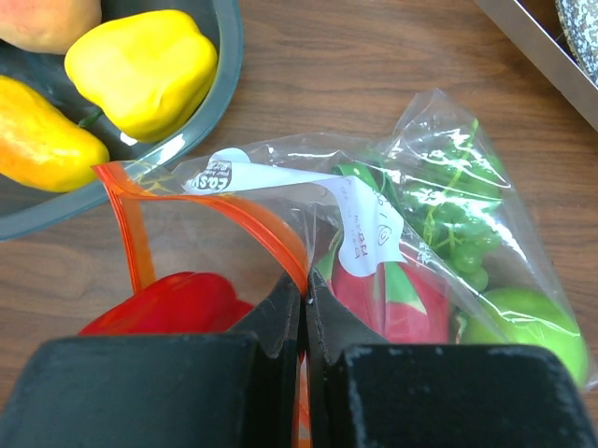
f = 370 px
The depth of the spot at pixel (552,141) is 0.276 m.
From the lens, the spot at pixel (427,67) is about 0.277 m away.
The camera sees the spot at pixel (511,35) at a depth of 0.235 m.
